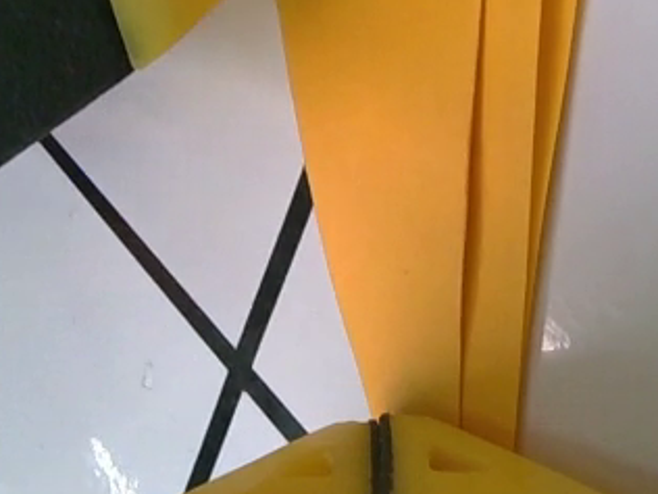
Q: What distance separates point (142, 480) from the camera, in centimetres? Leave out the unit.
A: 14.5
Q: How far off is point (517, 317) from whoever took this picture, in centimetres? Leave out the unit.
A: 8.5
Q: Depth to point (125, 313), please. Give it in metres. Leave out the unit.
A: 0.143
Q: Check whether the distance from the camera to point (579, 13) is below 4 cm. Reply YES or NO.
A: NO.
